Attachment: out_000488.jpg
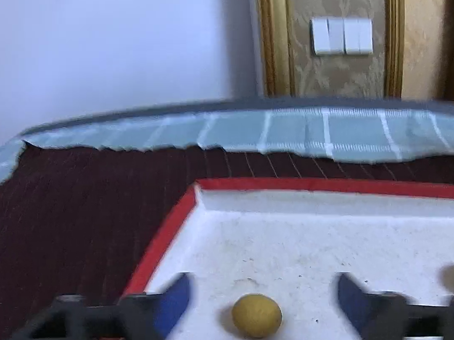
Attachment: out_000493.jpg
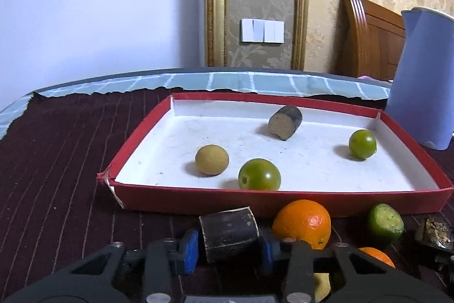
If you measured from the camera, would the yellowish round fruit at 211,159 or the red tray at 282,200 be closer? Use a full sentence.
Looking at the yellowish round fruit at 211,159 and the red tray at 282,200, what sits nearer the lens is the red tray.
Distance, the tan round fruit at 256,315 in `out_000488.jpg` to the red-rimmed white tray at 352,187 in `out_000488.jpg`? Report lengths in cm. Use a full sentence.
The distance of the tan round fruit at 256,315 in `out_000488.jpg` from the red-rimmed white tray at 352,187 in `out_000488.jpg` is about 14.6 cm.
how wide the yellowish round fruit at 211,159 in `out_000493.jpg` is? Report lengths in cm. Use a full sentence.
The breadth of the yellowish round fruit at 211,159 in `out_000493.jpg` is about 3.1 cm.
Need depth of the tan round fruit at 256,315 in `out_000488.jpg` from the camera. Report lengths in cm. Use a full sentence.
Along the camera's viewing axis, the tan round fruit at 256,315 in `out_000488.jpg` is 18.1 cm out.
